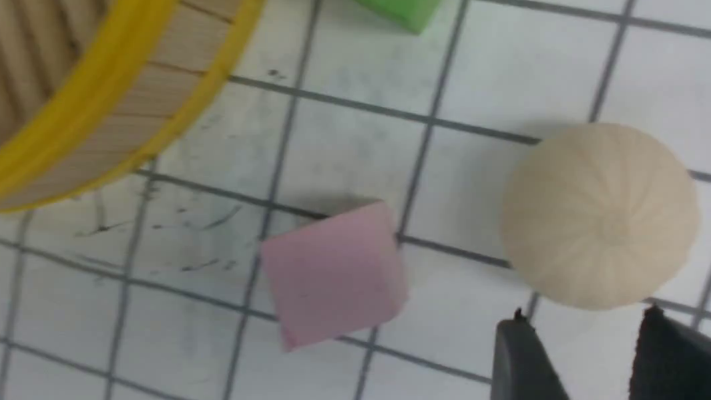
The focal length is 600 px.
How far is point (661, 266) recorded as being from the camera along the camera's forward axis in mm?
158

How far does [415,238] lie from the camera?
205 mm

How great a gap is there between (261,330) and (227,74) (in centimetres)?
9.3

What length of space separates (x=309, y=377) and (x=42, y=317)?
11.2 cm

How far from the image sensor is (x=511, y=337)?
10.4 centimetres

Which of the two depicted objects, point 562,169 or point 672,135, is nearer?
point 562,169

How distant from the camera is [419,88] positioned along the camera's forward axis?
0.663ft

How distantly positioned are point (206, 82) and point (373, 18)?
0.197 feet

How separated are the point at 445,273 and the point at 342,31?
89mm

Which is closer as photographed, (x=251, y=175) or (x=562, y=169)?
(x=562, y=169)

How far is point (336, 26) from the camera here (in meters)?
0.208

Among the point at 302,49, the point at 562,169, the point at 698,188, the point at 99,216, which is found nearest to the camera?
the point at 562,169

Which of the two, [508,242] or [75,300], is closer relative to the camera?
[508,242]

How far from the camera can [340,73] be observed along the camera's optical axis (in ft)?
0.682

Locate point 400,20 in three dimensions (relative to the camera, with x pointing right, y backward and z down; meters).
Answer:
(0.013, -0.179, -0.052)

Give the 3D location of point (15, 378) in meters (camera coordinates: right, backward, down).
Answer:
(-0.139, -0.243, 0.073)

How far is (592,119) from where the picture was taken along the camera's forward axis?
0.191m

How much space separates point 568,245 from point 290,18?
120 millimetres

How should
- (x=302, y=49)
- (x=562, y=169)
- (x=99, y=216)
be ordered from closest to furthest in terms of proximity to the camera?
(x=562, y=169) < (x=302, y=49) < (x=99, y=216)

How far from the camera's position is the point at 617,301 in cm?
16.4

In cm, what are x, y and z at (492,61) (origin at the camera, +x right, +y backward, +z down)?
(4.4, -19.6, -4.4)

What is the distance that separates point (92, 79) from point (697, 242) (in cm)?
18.0

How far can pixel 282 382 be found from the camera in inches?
8.63
